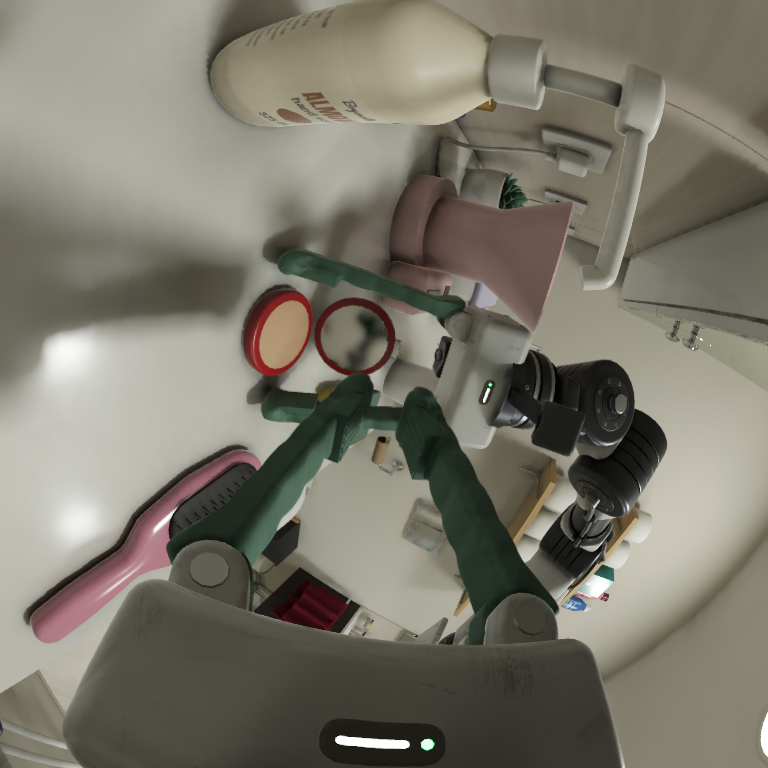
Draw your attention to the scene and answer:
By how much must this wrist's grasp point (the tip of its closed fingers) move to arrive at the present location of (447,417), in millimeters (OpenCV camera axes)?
(45, 11, 58)

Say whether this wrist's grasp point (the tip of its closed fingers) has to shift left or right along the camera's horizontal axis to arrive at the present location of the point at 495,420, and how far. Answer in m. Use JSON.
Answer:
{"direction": "right", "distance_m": 0.078}

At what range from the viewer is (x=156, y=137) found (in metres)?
0.097

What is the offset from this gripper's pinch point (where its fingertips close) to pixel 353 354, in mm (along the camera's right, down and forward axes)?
(-25, -36, 91)

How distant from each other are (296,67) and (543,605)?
19.4 centimetres

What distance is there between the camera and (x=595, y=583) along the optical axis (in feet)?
2.911

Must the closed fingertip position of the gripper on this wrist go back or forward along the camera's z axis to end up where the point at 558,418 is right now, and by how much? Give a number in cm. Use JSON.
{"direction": "back", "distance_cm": 2.6}

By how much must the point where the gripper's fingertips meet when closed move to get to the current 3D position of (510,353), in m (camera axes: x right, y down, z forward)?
(0.084, -0.033, 0.036)

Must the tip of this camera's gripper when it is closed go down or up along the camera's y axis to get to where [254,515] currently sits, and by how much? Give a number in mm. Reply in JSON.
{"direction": "down", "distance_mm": 23}

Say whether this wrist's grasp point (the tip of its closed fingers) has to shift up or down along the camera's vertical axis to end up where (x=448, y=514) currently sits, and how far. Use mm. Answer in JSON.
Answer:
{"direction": "down", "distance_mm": 36}

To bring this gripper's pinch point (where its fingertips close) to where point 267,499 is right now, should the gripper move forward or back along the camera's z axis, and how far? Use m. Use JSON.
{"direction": "back", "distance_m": 0.089}

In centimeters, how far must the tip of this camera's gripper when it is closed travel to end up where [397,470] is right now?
115.7

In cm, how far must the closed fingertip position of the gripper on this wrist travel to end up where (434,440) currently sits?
4.5

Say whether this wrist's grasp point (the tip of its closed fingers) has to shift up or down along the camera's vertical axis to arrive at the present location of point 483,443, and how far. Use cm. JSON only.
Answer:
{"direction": "down", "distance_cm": 3.2}

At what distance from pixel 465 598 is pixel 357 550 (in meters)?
0.611

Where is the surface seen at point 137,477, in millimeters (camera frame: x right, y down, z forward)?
(-153, 58, 162)

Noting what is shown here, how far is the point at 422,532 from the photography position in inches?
51.16

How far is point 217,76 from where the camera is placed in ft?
0.311

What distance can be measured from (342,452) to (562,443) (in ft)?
0.353

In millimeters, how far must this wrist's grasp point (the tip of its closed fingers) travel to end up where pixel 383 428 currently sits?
74
